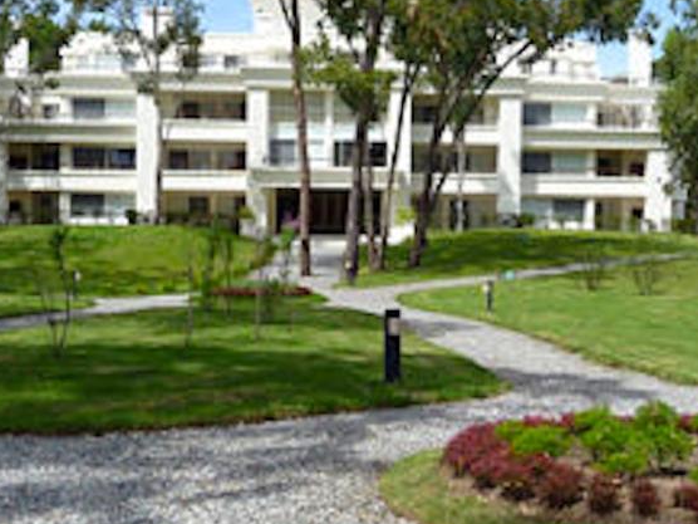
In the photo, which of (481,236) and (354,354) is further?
(481,236)

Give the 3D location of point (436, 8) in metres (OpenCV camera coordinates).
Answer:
(2.88, -8.35, 29.13)

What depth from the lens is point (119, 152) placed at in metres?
52.2

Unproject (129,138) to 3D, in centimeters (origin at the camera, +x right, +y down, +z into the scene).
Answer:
(-1245, -701, 5135)

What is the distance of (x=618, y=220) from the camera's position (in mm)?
51688

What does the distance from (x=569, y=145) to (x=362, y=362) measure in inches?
1619

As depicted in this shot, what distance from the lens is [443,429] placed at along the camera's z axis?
9323 mm

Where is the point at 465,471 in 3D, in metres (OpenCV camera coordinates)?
(0.90, 1.62, 6.84)

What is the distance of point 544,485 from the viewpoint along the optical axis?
6.07 metres

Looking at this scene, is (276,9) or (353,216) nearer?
(353,216)

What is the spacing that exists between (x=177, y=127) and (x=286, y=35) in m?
10.4

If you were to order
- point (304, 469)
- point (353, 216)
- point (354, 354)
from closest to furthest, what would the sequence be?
point (304, 469) < point (354, 354) < point (353, 216)

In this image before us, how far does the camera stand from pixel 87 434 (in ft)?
29.9

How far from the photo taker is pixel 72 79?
52.6 m

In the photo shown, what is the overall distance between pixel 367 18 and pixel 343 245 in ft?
55.1

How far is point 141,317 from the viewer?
19.2 m

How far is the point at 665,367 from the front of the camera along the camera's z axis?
13089 millimetres

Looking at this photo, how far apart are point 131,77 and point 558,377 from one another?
40.3m

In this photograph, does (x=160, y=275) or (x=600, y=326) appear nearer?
(x=600, y=326)

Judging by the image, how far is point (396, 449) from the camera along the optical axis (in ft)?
27.8

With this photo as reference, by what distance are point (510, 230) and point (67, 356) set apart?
110 ft

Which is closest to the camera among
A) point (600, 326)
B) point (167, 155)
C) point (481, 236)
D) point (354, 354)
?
point (354, 354)

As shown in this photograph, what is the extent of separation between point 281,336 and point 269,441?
692cm
